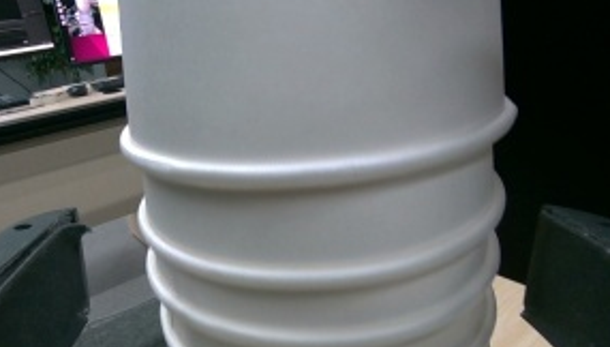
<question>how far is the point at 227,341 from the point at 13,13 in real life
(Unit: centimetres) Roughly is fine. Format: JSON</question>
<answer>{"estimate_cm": 196}</answer>
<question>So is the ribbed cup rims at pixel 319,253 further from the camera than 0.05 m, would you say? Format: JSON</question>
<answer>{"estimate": true}</answer>
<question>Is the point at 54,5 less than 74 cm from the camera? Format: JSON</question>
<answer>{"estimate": false}</answer>
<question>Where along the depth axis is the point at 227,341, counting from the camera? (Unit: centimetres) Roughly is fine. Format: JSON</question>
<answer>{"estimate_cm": 7}</answer>
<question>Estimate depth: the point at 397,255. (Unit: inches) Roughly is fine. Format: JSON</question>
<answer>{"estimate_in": 3}</answer>
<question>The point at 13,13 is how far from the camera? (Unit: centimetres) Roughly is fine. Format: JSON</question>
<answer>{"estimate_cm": 162}</answer>
